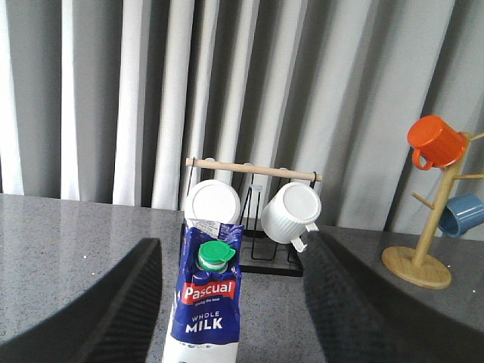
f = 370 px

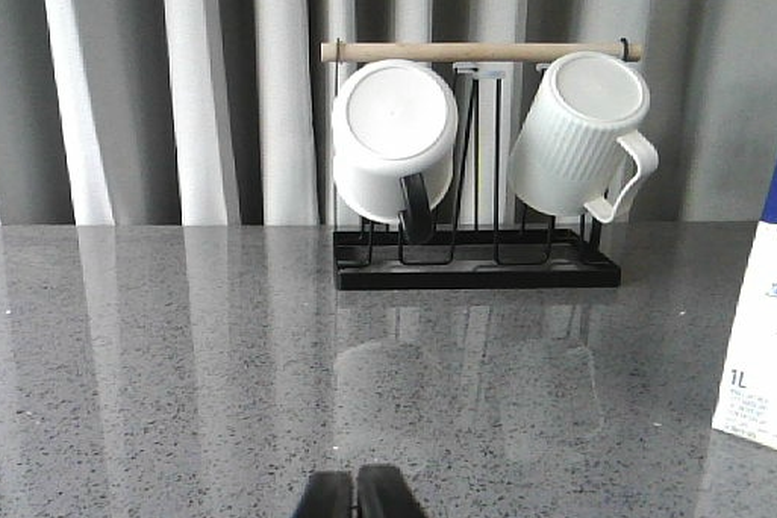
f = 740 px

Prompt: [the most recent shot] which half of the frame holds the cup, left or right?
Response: Right.

